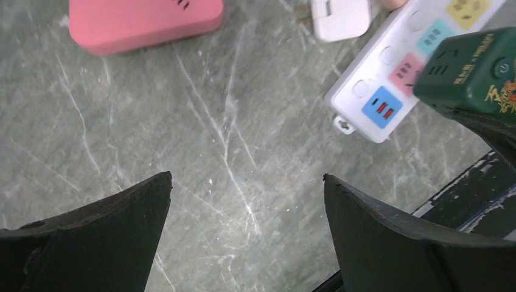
The white adapter @ <341, 16> is the destination. Which way should the pink adapter @ <115, 25> be pushed: left or right?
right
Which way along the image's horizontal axis does the white power strip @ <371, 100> need to go to meet the pink adapter @ <115, 25>? Reply with left or right.
left
Vertical direction only, in the image: which way is the white power strip from the pink adapter @ <115, 25>, up or down?
down
In the image, is the white adapter @ <341, 16> up or down from the white power strip?
up
